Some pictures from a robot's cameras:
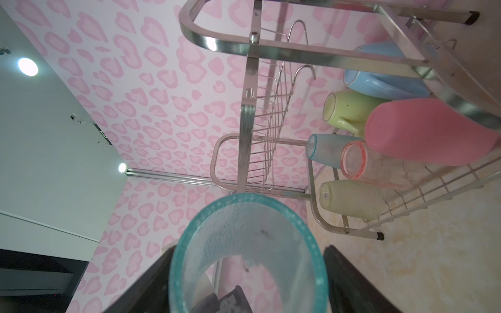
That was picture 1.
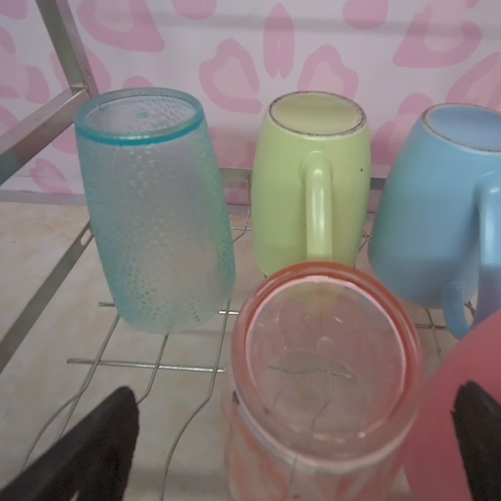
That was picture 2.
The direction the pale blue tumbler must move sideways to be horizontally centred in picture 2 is right.
